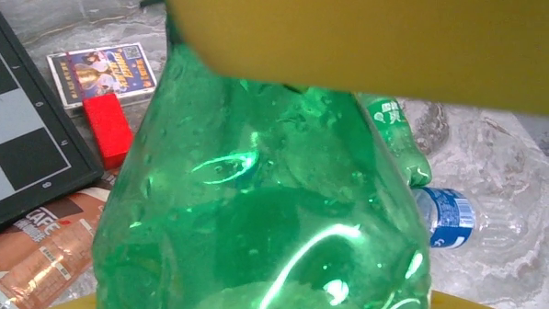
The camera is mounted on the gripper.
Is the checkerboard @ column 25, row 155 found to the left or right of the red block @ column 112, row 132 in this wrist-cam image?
left
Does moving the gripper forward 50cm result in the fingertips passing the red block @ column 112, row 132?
yes
